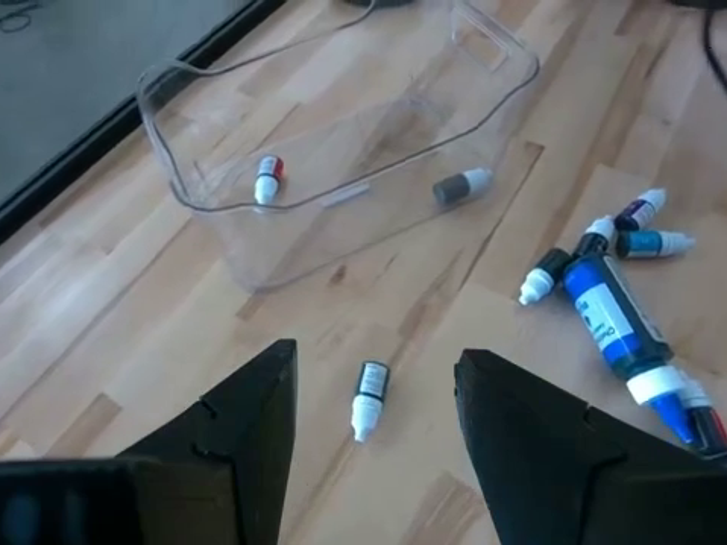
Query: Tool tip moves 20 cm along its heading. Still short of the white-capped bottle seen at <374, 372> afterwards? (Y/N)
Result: N.
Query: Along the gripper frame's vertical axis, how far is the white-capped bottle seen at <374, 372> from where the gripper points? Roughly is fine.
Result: Just 11 cm down.
